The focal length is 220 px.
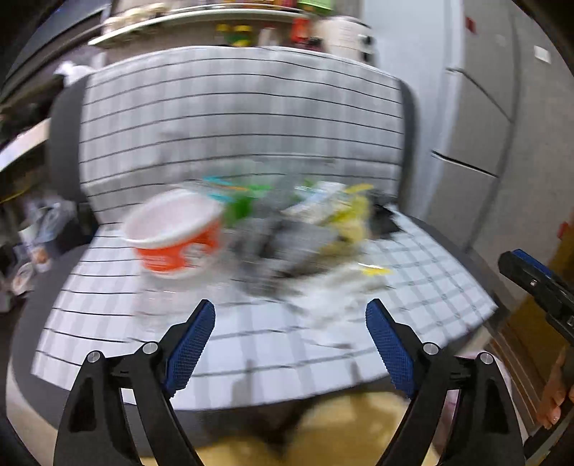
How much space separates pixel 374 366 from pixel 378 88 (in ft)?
1.721

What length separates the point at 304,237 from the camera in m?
0.224

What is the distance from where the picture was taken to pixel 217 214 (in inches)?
9.30

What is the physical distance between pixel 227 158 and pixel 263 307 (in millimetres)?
266

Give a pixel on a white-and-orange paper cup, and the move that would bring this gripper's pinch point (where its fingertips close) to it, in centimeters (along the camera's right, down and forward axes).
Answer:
(178, 233), offset (-10.9, -4.6, 6.8)

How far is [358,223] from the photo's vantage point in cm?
27.0

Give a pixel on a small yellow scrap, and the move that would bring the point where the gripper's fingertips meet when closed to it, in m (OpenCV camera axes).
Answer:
(375, 271), offset (0.105, -0.002, 0.123)

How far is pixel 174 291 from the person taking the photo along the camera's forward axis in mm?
242

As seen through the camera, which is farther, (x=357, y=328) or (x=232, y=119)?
(x=232, y=119)

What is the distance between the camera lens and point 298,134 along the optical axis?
14.92 inches

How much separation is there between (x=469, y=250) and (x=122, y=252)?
134.6 cm

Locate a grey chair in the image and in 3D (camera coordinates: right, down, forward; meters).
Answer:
[237,108], at (-0.088, -0.232, 0.317)

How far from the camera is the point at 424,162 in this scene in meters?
0.529

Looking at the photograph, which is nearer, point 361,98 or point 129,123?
point 129,123

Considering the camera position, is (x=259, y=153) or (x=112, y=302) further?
(x=259, y=153)

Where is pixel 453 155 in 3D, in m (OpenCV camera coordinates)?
(0.459, -0.251, 0.455)

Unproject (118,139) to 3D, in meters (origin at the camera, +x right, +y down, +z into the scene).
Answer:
(-0.294, -0.182, 0.265)

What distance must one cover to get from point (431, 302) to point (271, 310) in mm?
222

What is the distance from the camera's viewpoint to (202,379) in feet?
0.521

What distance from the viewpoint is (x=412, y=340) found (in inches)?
2.94
